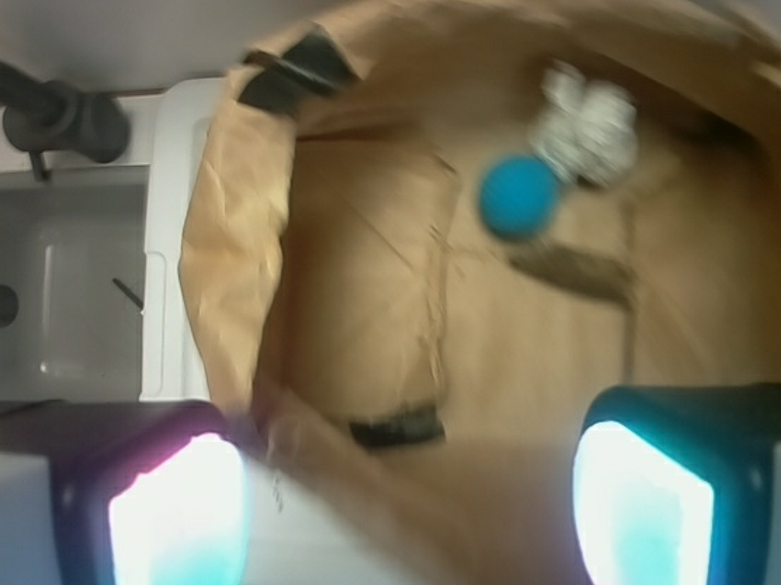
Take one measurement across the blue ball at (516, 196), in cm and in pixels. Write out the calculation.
Real span: about 3.7 cm
Opposite edges: (482, 181), (551, 213)
Span in the image = sqrt((551 - 482)^2 + (213 - 181)^2) = 76 px
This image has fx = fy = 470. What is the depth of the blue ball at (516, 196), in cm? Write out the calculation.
Depth = focal length * real span / span in the image = 470 * 3.7 / 76 = 22.9 cm
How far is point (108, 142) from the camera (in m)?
0.283
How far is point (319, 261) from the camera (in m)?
0.257
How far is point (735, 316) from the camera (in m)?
0.224
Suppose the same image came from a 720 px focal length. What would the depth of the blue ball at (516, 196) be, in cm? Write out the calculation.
Depth = focal length * real span / span in the image = 720 * 3.7 / 76 = 35.1 cm
